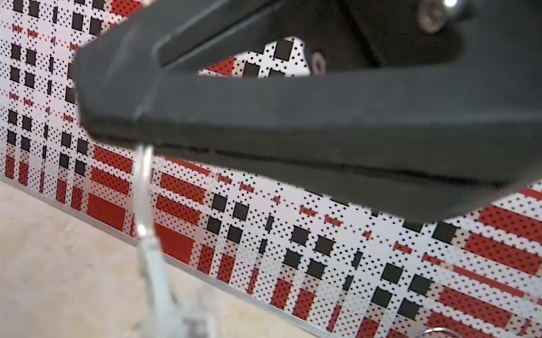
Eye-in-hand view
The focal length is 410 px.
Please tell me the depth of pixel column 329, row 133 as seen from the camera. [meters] 0.066 m
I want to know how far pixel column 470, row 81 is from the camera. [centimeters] 6.6 cm
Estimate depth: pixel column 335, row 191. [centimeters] 8.5 cm
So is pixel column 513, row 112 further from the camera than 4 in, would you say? Nope
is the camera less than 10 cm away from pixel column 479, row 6 Yep
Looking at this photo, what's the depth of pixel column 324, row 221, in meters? 0.530 m
